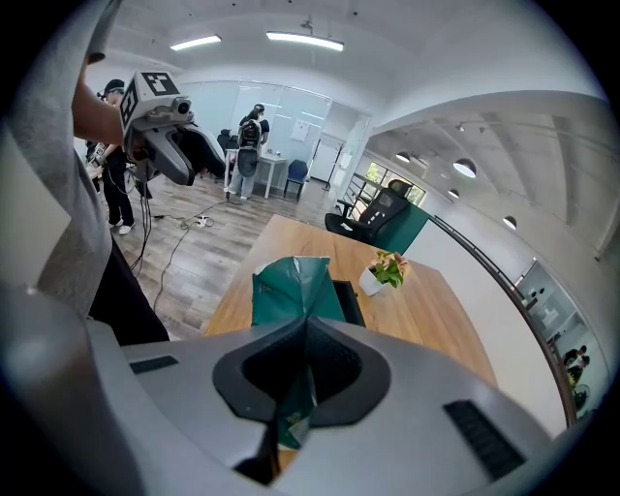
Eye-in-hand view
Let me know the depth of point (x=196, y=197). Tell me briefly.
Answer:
About 2.00 m from the camera.
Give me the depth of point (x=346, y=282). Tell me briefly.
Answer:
Roughly 0.28 m from the viewpoint.
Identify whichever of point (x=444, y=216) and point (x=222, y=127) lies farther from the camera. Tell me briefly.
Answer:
The farther one is point (x=444, y=216).
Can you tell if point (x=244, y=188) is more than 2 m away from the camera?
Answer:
yes
